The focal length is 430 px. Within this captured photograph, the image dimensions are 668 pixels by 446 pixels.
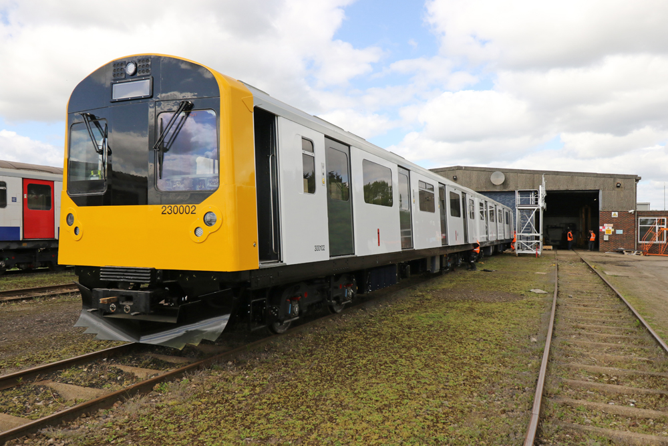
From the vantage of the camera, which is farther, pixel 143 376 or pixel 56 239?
pixel 56 239

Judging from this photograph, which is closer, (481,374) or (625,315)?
(481,374)

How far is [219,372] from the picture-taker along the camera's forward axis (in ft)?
15.1

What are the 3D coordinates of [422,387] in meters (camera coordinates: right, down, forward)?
(0.89, 1.65, 4.33)

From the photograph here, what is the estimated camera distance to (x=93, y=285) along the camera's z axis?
5.14m

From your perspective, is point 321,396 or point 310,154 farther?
point 310,154

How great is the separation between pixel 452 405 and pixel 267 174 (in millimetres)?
3170

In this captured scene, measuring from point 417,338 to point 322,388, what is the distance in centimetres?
233

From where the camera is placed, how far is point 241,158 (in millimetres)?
4465

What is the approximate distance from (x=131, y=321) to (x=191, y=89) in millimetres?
2665

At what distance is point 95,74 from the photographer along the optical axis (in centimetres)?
513

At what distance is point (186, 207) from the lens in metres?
4.47

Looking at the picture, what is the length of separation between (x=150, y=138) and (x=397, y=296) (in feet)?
21.7

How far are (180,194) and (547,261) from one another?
68.5 ft

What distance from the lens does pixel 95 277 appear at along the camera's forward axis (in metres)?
5.08

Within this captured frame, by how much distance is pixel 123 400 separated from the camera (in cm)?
384

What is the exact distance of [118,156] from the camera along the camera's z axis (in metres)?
4.86

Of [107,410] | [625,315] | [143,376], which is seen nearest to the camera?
[107,410]

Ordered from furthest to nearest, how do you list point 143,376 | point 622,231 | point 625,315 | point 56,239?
point 622,231 > point 56,239 > point 625,315 > point 143,376

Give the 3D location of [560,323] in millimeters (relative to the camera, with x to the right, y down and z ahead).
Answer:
(3824, 1706, 7297)

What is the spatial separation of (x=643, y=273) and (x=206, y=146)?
1758 cm

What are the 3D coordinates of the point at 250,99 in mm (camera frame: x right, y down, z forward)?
(-904, -1344, 4691)

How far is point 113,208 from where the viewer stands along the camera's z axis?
4832 mm
